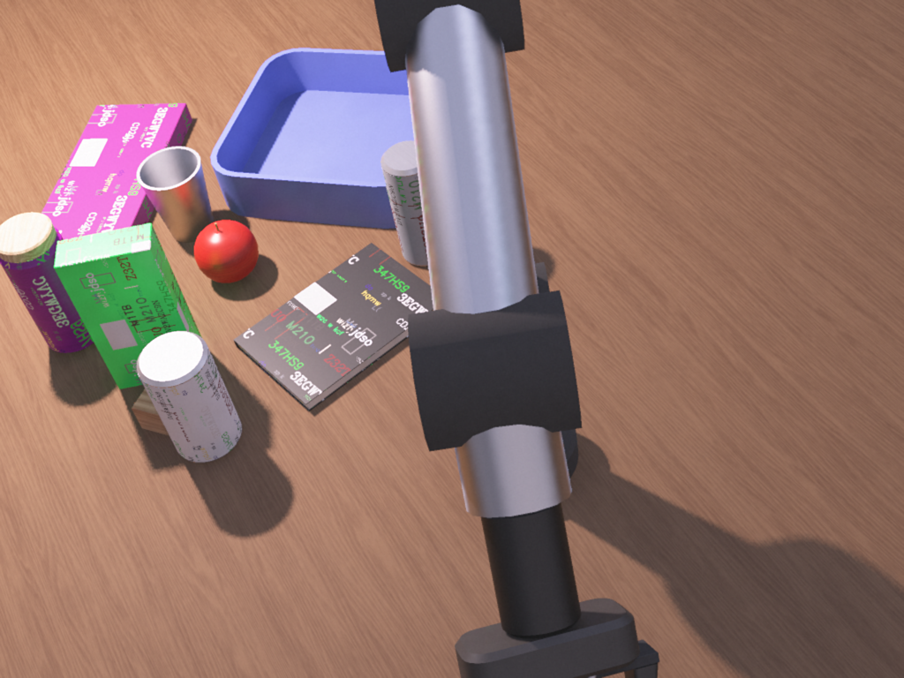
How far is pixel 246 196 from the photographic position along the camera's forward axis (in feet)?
4.585

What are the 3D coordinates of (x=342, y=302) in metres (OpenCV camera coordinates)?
(-0.113, -0.038, 1.295)

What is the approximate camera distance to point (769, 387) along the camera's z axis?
45.66 inches

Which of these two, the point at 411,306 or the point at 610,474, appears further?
the point at 411,306

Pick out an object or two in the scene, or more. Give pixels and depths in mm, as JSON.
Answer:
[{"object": "bin", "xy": [315, 139], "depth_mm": 1495}, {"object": "jar", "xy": [41, 281], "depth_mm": 1235}]

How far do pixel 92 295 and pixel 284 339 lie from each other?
0.648 feet

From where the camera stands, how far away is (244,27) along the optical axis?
1.681m

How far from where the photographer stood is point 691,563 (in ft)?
3.445

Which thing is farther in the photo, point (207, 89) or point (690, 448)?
point (207, 89)

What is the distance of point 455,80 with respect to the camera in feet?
2.211

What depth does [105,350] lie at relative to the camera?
1.231m

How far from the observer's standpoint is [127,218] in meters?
1.410

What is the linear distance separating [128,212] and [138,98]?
0.839ft

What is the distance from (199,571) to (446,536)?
0.223 meters

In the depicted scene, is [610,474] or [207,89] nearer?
[610,474]

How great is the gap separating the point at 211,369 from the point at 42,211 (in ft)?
1.422

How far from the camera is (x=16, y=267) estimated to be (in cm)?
122.1

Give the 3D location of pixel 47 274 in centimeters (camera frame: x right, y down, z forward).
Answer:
(-39.8, -6.3, 123.4)
